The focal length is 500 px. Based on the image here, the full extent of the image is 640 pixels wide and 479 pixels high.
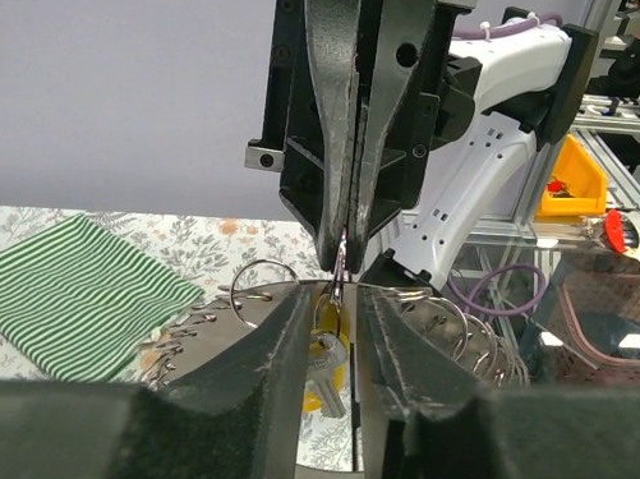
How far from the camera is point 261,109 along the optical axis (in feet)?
2.502

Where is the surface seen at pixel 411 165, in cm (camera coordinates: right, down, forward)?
(3.9, -3.2, 21.0)

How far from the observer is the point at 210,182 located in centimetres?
84.6

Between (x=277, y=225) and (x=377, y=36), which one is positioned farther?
(x=277, y=225)

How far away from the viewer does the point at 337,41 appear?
0.170 m

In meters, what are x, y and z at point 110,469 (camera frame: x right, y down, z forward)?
(-0.013, 0.014, 0.031)

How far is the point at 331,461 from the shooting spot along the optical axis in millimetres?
513

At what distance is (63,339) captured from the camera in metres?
0.605

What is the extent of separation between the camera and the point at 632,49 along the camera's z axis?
130.1 centimetres

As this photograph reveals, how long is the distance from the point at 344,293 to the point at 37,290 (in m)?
0.644

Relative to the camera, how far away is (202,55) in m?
0.713

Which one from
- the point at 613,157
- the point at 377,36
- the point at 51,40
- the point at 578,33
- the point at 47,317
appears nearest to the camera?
the point at 377,36

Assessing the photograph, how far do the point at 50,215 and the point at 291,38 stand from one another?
2.422ft

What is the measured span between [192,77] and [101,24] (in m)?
0.135

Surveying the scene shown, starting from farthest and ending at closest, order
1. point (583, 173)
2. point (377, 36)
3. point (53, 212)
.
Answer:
1. point (583, 173)
2. point (53, 212)
3. point (377, 36)

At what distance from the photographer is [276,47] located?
0.195 meters

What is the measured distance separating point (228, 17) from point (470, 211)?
430 mm

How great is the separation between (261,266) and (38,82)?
426 mm

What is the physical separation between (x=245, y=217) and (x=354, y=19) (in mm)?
734

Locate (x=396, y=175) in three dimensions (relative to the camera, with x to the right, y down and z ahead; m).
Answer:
(0.032, -0.027, 0.208)

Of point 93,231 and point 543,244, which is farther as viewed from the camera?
point 543,244

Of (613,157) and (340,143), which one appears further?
(613,157)

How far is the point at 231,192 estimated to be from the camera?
33.79 inches
